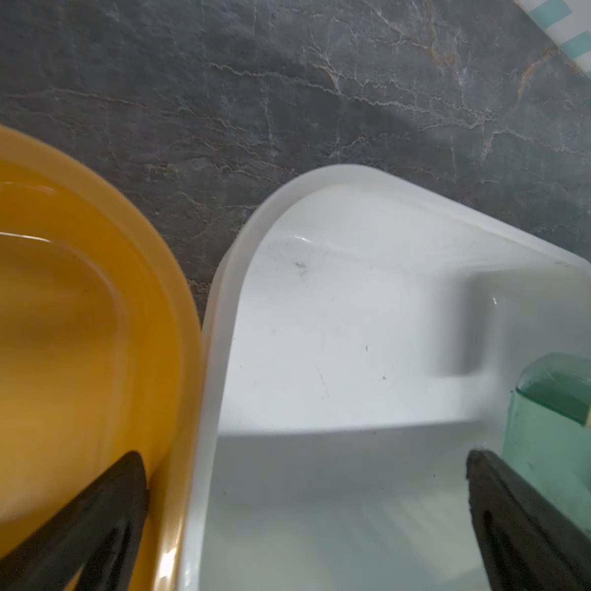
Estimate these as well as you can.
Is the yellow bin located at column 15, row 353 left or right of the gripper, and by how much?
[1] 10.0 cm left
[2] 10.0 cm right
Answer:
1
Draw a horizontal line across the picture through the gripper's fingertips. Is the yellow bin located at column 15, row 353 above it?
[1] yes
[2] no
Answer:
1
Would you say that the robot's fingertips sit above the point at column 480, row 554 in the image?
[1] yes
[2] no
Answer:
1
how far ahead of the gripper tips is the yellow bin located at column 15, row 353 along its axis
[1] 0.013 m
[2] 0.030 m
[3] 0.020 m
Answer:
2
